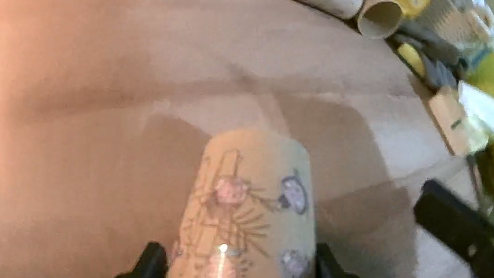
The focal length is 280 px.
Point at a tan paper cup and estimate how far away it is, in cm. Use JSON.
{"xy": [246, 240], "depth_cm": 9.0}
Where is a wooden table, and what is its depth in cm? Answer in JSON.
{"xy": [53, 88], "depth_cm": 16.1}
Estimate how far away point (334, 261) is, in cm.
9.9
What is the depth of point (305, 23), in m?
0.29
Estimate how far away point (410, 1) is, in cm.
30.9
